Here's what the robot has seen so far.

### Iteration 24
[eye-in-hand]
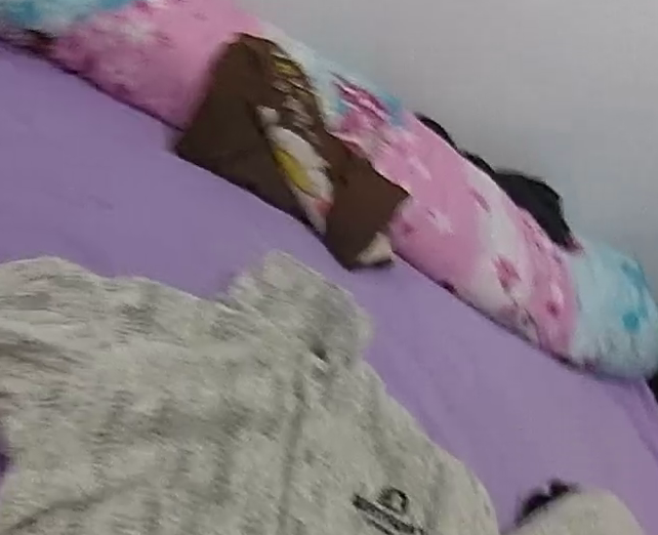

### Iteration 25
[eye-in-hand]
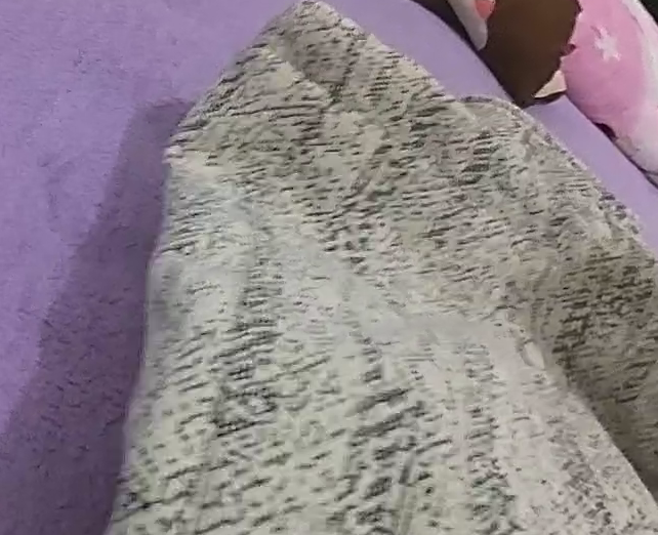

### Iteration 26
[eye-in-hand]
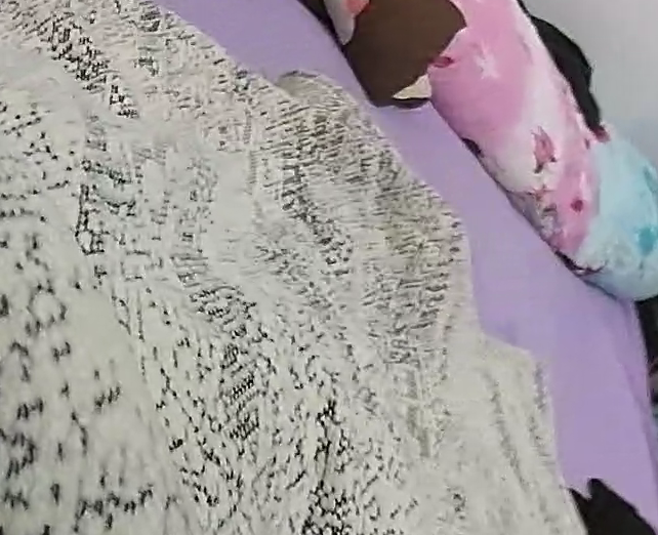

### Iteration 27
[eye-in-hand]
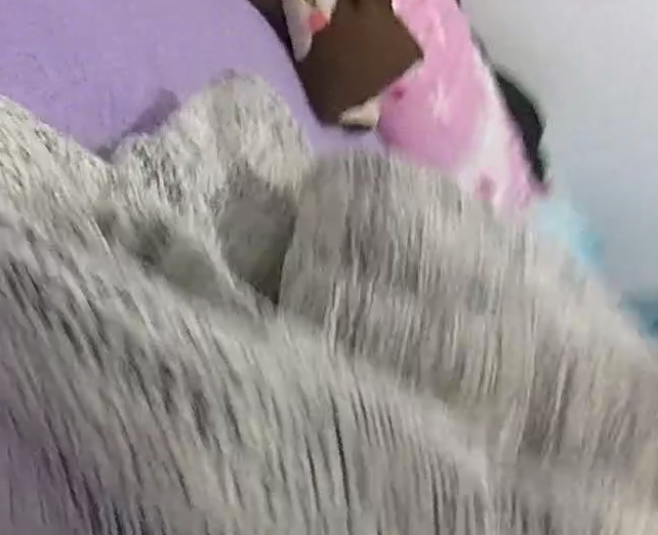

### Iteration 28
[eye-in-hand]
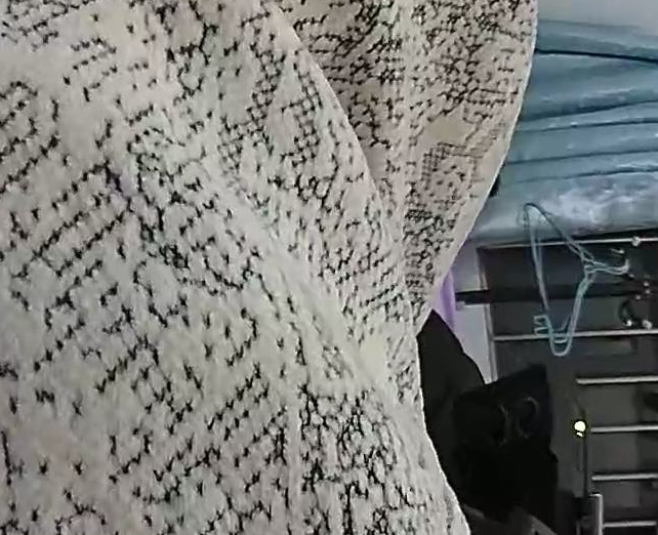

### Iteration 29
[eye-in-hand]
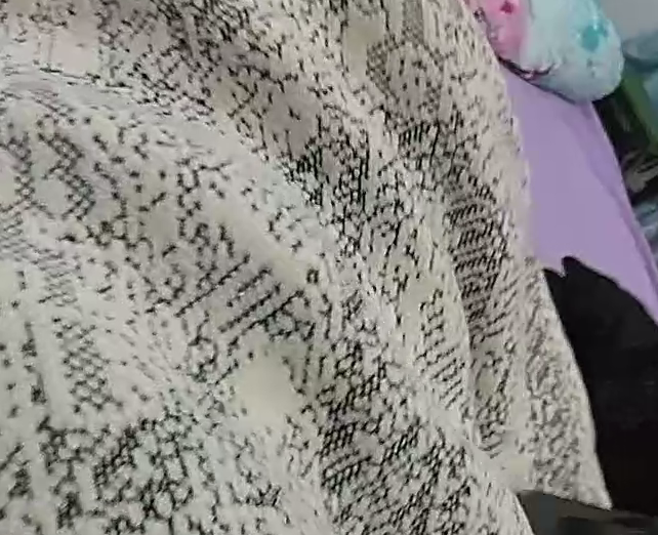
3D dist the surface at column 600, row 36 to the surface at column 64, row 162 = 4.6 feet.
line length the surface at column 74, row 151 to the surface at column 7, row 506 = 0.2 feet.
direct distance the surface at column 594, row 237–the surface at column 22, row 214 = 3.4 feet.
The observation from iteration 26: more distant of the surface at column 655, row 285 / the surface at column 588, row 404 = The surface at column 655, row 285.
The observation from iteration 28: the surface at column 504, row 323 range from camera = 5.3 feet.
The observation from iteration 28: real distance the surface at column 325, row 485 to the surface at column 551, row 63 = 5.7 feet.
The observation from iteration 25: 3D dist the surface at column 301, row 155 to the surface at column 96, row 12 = 0.6 feet.
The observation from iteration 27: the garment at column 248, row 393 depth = 0.4 feet.
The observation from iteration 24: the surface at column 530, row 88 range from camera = 4.8 feet.
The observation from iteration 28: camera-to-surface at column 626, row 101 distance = 4.9 feet.
